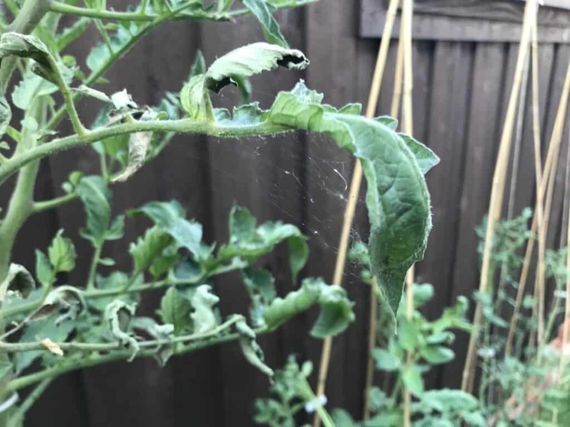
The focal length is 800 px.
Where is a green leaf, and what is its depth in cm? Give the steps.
Pixel: (381, 177)
Edges: (303, 83), (419, 259)
Size in pixels = √((419 − 303)² + (259 − 83)²) = 211 px
Physical size ≈ 8.0 cm
Depth = focal length × physical size / size in pixels = 800 × 8.0 / 211 = 30.3 cm
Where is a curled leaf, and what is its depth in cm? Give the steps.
Pixel: (236, 73)
Edges: (180, 99), (300, 50)
Size in pixels = √((300 − 180)² + (99 − 50)²) = 130 px
Physical size ≈ 5.3 cm
Depth = focal length × physical size / size in pixels = 800 × 5.3 / 130 = 32.6 cm
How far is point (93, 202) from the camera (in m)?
0.515
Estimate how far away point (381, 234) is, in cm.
30.0
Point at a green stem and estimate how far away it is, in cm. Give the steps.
Pixel: (109, 358)
Edges: (9, 383), (264, 331)
Size in pixels = √((264 − 9)² + (383 − 331)²) = 260 px
Physical size ≈ 15.7 cm
Depth = focal length × physical size / size in pixels = 800 × 15.7 / 260 = 48.3 cm
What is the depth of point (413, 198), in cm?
30.0
